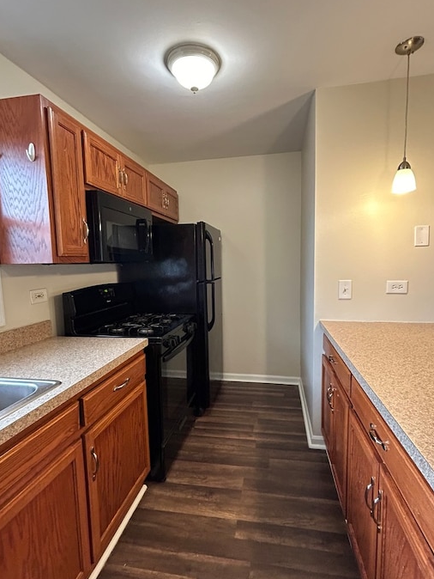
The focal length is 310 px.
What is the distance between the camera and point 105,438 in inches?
54.8

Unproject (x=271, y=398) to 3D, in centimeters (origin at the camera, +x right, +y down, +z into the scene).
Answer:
(53, 105, 301)

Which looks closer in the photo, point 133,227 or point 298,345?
point 133,227

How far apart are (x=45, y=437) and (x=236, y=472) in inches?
53.1

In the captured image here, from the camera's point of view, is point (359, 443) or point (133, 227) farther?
point (133, 227)

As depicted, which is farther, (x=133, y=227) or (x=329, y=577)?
(x=133, y=227)

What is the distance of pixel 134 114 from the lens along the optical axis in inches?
91.0

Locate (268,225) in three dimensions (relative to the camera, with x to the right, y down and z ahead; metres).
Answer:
(0.54, -0.66, 3.28)

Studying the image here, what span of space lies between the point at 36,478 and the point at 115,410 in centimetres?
48

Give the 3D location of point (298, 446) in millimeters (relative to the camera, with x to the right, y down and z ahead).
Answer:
(586, 1131, 2238)

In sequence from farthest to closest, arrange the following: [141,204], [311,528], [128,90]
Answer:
[141,204] → [128,90] → [311,528]

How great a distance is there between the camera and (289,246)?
3.25 meters

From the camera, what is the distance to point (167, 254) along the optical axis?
265 centimetres

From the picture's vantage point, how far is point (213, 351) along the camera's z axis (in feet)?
10.5

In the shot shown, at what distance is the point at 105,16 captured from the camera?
1406 millimetres

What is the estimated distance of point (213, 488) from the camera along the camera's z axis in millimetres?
1844

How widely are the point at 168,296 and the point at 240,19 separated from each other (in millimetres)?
1867

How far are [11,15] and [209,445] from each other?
2.64 metres

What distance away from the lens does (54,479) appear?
108 centimetres

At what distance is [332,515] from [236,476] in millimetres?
578

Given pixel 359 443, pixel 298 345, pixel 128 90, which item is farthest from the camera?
pixel 298 345

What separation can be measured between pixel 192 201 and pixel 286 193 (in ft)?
3.24

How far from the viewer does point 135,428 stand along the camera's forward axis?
1.67 m
